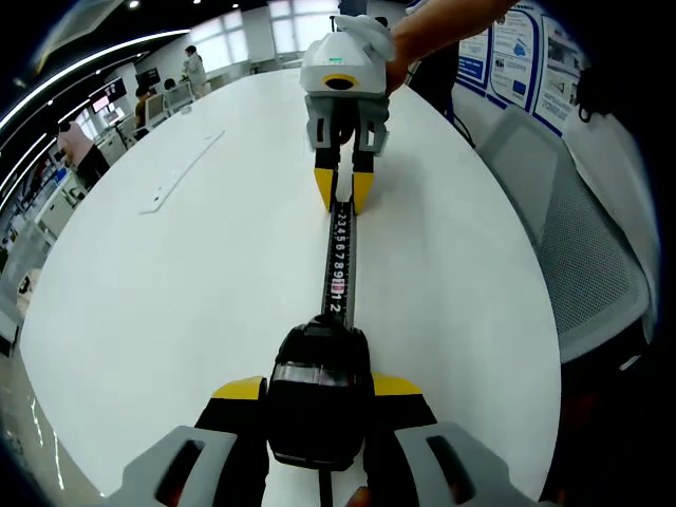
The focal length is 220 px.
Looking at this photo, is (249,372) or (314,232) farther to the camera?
(314,232)

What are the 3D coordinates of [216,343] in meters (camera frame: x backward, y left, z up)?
(-0.175, 0.098, -0.068)

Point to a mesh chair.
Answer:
(576,244)

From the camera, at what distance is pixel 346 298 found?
0.622ft

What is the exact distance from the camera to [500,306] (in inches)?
7.06

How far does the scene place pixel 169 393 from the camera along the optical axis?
5.76 inches

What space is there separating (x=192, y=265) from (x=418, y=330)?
0.24m

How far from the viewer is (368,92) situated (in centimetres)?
14.7

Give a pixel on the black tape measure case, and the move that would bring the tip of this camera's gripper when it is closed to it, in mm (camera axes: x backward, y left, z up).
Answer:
(318,393), offset (29, 7, 4)

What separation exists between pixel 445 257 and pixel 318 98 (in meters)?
0.21

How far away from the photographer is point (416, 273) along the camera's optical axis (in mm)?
206

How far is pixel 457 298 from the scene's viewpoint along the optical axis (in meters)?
0.19

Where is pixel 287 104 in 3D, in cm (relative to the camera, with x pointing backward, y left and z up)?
(-52.9, 11.2, 48.6)

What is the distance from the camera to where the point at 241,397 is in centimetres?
8.4

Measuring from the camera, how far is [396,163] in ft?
1.03

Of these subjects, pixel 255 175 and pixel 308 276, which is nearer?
pixel 308 276

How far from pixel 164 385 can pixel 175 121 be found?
3.291ft

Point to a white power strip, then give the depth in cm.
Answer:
(182, 171), 35.0 cm

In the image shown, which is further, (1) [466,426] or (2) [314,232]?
(2) [314,232]

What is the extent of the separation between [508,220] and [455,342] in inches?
8.75
